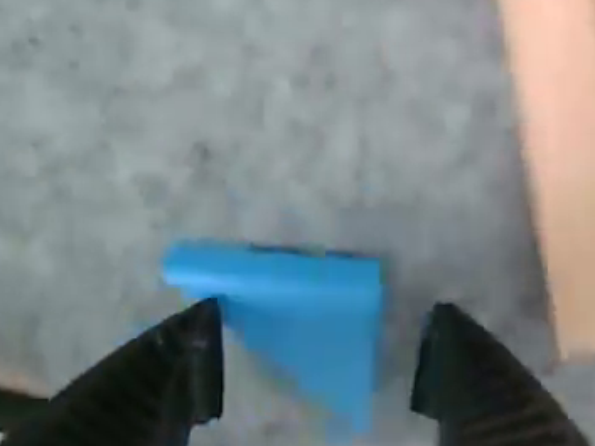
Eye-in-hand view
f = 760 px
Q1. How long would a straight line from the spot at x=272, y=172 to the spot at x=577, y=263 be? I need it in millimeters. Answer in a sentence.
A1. The straight-line distance between the spot at x=272, y=172 and the spot at x=577, y=263 is 47mm.

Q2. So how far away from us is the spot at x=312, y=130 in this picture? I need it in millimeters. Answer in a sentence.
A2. From the lens, the spot at x=312, y=130 is about 111mm away.

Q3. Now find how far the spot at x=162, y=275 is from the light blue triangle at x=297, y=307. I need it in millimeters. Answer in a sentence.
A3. The light blue triangle at x=297, y=307 and the spot at x=162, y=275 are 24mm apart.

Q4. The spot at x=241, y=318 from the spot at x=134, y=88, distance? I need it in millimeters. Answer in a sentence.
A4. A string stretched from the spot at x=241, y=318 to the spot at x=134, y=88 would measure 42mm.

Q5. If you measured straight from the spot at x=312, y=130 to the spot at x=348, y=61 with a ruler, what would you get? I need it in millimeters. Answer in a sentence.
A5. The distance of the spot at x=312, y=130 from the spot at x=348, y=61 is about 12mm.

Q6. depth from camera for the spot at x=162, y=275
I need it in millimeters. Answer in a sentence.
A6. The z-distance from the camera to the spot at x=162, y=275 is 128mm.

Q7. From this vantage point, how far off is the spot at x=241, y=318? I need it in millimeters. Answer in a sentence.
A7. The spot at x=241, y=318 is at a depth of 127mm.

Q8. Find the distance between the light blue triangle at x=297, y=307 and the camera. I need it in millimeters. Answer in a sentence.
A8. In this image, the depth of the light blue triangle at x=297, y=307 is roughly 123mm.

